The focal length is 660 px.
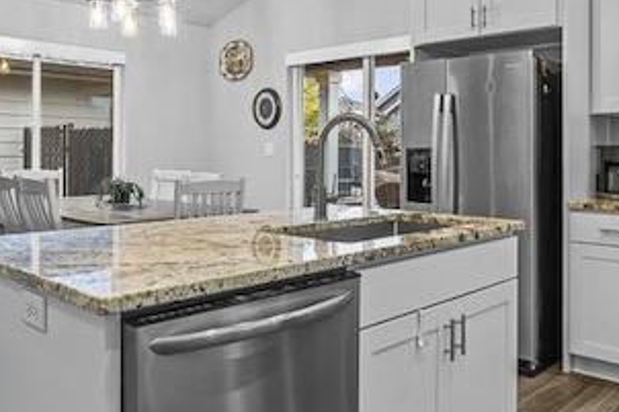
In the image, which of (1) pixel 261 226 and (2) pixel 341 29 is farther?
(2) pixel 341 29

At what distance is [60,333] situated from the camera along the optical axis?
4.61 feet

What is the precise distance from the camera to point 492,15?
3625 millimetres

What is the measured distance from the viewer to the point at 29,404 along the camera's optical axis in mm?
1513

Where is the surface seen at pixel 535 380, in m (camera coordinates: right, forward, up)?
(1.17, 3.41, -0.89)

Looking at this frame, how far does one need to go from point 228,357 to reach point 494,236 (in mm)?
1218

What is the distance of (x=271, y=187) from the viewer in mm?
6001

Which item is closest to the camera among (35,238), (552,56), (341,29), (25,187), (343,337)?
(343,337)

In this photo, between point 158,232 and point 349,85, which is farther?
point 349,85

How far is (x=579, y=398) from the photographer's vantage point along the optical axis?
3.15 meters

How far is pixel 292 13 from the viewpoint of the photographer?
5705 millimetres

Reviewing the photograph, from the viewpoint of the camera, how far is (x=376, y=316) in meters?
1.82

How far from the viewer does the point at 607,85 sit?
348cm

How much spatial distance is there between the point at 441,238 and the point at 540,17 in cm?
197

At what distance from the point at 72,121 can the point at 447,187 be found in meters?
3.60

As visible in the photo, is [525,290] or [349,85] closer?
[525,290]

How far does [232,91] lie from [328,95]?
1.15 m

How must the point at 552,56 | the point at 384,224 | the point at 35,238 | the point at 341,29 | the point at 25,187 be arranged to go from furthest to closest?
the point at 341,29
the point at 552,56
the point at 25,187
the point at 384,224
the point at 35,238

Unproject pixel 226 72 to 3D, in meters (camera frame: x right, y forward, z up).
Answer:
(-0.79, 6.35, 1.29)

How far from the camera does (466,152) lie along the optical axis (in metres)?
3.64

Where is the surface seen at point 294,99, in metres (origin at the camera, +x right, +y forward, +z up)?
(-0.13, 5.80, 0.94)

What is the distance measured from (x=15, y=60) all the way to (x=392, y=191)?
10.7 feet

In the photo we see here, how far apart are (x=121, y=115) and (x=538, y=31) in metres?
3.86
